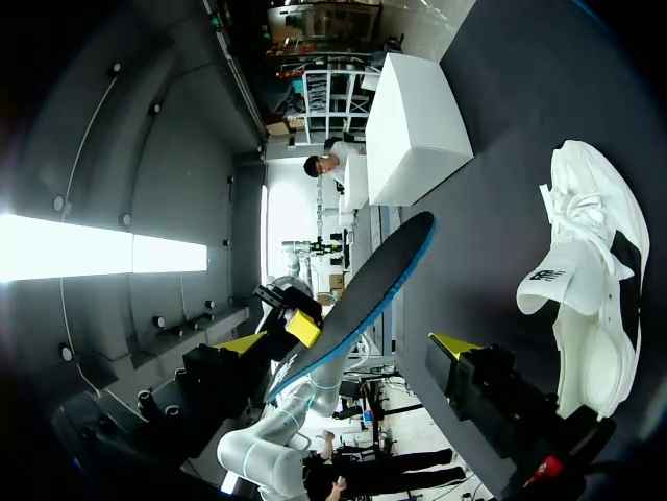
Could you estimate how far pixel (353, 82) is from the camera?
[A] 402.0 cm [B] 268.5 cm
[B]
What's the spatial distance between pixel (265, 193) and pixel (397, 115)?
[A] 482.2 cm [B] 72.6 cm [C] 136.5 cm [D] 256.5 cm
[A]
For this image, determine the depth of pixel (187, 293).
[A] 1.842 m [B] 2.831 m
[B]
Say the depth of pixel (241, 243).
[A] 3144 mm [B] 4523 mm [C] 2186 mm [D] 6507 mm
[B]
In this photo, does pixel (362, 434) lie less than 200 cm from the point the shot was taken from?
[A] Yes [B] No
[B]
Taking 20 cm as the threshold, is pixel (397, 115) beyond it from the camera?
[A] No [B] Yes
[B]
